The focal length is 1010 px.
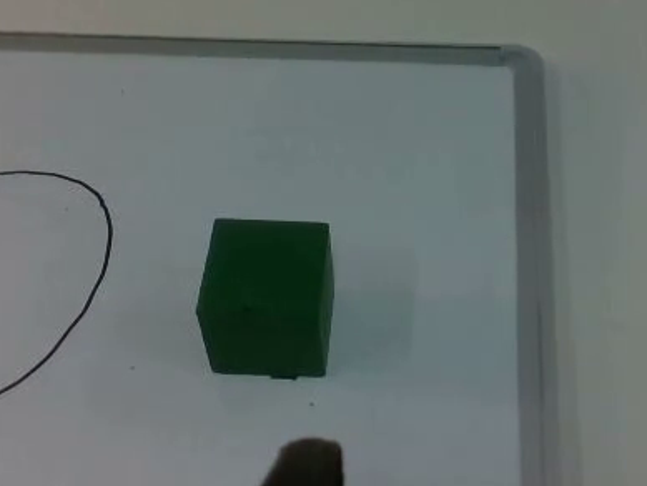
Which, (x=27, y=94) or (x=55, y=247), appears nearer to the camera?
(x=55, y=247)

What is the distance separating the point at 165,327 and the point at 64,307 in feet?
0.164

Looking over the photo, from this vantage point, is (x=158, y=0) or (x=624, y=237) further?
(x=158, y=0)

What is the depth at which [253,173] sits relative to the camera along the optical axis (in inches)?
20.56

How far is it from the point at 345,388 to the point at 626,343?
125mm

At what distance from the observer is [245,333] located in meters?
0.416

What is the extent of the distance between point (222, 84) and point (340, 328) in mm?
181

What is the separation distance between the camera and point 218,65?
1.897 feet

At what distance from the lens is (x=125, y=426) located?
432 millimetres

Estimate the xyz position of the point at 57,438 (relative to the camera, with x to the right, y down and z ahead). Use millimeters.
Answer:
(-110, 81, 432)

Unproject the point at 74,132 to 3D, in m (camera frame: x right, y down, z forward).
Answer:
(-0.132, -0.059, 0.551)

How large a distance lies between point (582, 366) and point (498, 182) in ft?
0.372

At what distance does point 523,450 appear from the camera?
409mm

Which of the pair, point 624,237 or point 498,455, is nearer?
point 498,455

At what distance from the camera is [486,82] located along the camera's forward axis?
1.817 feet

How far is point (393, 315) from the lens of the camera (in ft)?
1.504

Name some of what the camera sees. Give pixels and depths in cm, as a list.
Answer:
- green cube (268, 300): 40.6 cm

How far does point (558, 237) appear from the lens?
483 mm
